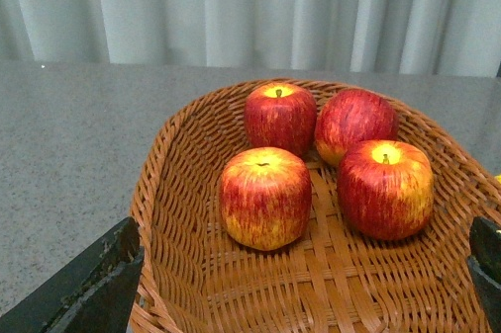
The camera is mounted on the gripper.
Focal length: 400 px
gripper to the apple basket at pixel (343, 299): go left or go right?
right
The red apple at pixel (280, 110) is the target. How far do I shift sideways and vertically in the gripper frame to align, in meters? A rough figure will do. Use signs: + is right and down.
[0.01, 0.08]
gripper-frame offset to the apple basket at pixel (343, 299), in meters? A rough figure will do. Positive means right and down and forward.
[0.04, 0.14, 0.09]
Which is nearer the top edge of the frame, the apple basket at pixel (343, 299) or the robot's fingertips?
the robot's fingertips
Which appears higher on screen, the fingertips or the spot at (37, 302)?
the fingertips
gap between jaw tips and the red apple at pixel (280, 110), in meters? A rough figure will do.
0.24
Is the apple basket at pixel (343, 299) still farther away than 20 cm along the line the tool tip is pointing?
no
